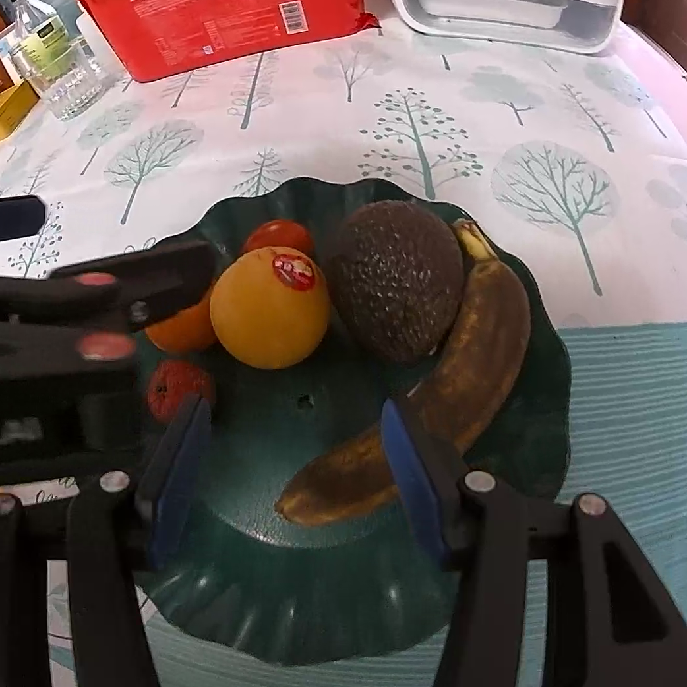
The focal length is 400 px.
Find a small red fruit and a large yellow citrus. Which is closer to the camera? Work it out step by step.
Small red fruit: pixel (281, 233), depth: about 20.5 cm
Large yellow citrus: pixel (269, 306), depth: about 16.1 cm
Comparison: 16.1 < 20.5
Closer: large yellow citrus
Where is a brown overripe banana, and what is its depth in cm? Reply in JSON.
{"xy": [457, 402], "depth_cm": 14.0}
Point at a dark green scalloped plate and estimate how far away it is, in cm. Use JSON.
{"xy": [266, 587], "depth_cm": 13.7}
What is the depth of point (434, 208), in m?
0.20
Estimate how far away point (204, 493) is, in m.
0.17
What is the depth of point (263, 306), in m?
0.16
